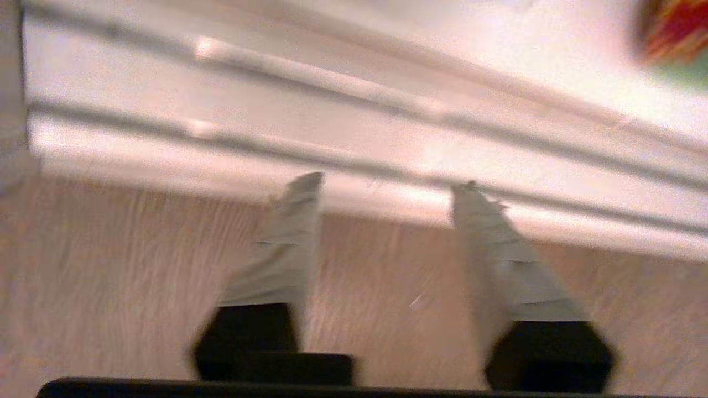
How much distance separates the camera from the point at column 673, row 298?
Approximately 51.3 centimeters.
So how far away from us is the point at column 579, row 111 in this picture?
Approximately 25.2 centimeters.
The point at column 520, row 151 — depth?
Approximately 25.4 centimeters.
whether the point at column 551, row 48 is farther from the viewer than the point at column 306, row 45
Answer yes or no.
Yes.
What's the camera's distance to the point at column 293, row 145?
Approximately 20.7 centimeters.
